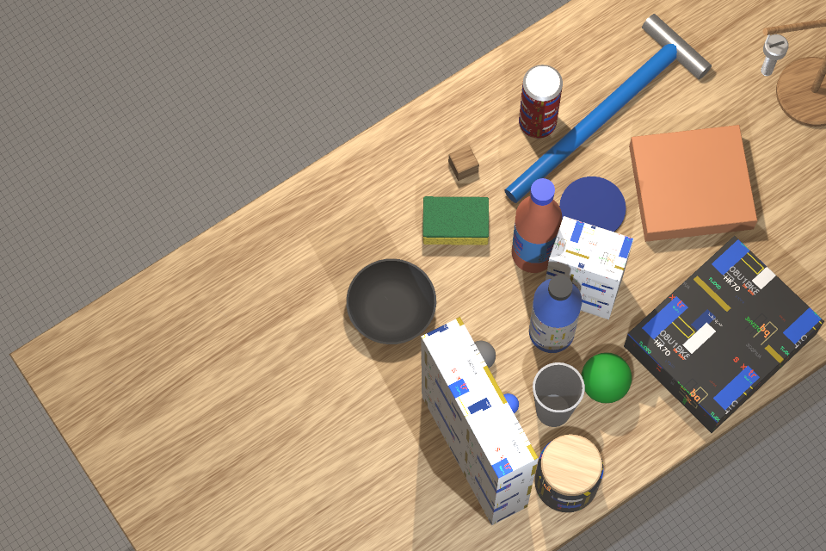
What's the depth of point column 807, row 125 in this frame? A rough figure will do. Spell it out.

Two hundred sixty-eight centimetres

Give the depth of point column 747, row 201 relative to the camera. A rough figure will do. Spell it out.

Two hundred sixty-one centimetres

What is the Euclidean distance between the cup located at column 557, row 393 and the bottle located at column 555, row 314? A rough figure will do. Spell it out.

Fifteen centimetres

Estimate the distance that separates the box located at column 477, row 421 and the can located at column 540, row 101. A rough figure will do. Spell it out.

Fifty centimetres

How far does the bottle located at column 555, row 314 lie from the point of view of this shot? A rough figure will do. Spell it out.

Two hundred forty-five centimetres

Which one is closer to the lens, point column 761, row 425 or the cup located at column 557, row 393, in this image?

The cup located at column 557, row 393

How far is the box located at column 477, row 421 from me, looking through this camera? A rough figure will do. Spell it out.

Two hundred twenty-eight centimetres

What's the spatial distance between point column 801, row 85 and point column 747, row 201? A rough figure will do. Spell it out.

Twenty centimetres

